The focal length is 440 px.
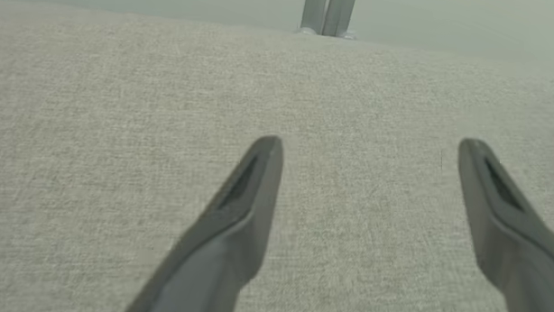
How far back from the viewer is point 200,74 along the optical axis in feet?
0.944

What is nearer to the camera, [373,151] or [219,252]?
[219,252]

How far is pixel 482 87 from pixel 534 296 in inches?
12.21

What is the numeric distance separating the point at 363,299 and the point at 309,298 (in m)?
0.022

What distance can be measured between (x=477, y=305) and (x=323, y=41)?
0.264 m

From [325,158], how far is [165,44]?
0.496 ft

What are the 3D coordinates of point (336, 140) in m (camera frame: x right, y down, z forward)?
(0.035, -0.009, 0.251)

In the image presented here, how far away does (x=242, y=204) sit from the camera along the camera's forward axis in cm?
8.5

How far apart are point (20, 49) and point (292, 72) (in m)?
0.165

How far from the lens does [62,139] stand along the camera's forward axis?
0.746 ft

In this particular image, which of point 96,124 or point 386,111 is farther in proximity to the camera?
point 386,111

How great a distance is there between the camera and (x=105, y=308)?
168 mm

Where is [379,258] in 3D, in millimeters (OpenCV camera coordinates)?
(46, 46, 194)

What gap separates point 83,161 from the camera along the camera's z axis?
0.716 ft

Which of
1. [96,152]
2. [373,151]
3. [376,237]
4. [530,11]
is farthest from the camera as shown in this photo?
[530,11]

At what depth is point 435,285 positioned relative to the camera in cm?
18.6

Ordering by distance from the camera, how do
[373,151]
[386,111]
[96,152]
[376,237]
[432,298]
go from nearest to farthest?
[432,298]
[376,237]
[96,152]
[373,151]
[386,111]

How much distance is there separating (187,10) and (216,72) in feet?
1.273

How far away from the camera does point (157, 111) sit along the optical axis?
9.92 inches

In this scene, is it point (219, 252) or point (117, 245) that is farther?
point (117, 245)

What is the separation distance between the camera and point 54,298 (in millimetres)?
169

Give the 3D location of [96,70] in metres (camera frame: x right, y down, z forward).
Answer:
(-0.104, -0.050, 0.276)

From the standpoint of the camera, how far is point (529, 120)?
0.989ft
